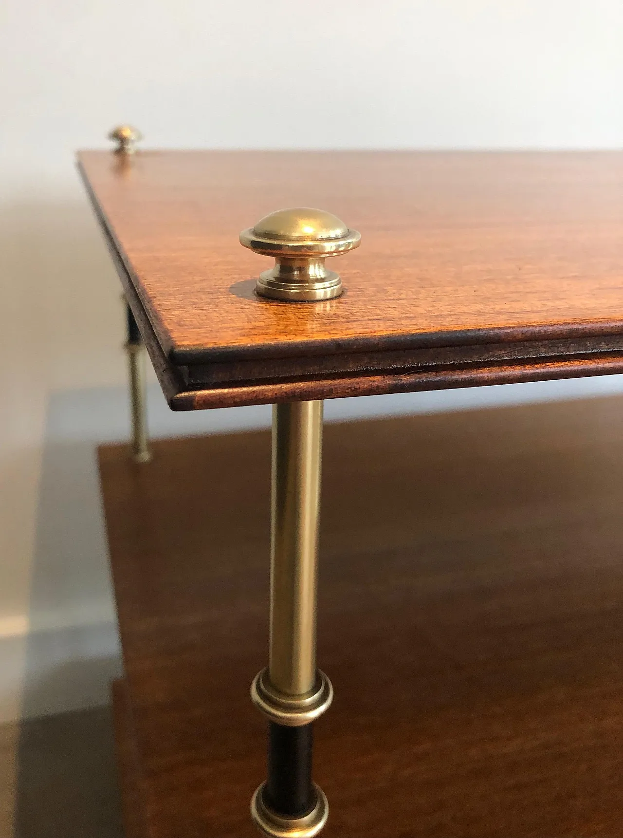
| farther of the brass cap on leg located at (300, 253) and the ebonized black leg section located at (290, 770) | the ebonized black leg section |
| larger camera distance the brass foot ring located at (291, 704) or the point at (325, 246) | the brass foot ring located at (291, 704) |
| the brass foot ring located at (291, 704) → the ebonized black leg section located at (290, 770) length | 0.031 meters |
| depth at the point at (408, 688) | 0.563 meters |
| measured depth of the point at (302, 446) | 0.362 meters |
